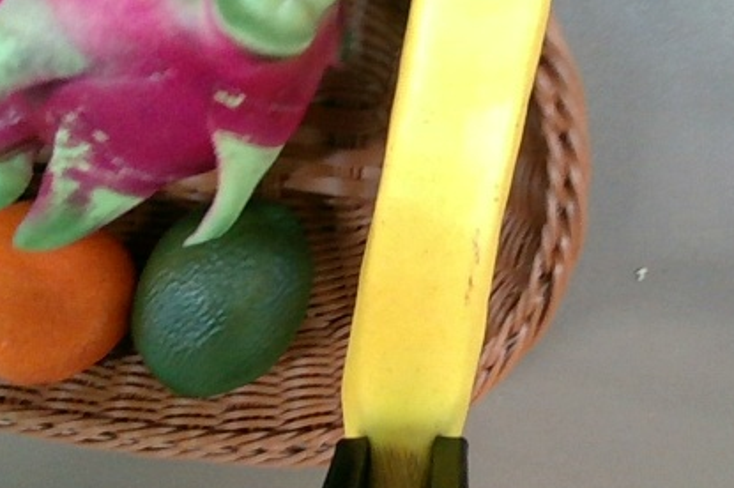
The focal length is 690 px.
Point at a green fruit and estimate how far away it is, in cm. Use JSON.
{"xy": [220, 305], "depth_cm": 24.6}
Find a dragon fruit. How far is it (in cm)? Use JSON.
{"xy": [161, 34], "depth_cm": 18.0}
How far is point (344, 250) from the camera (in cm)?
29.5
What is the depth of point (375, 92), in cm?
27.7
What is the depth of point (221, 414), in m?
0.282
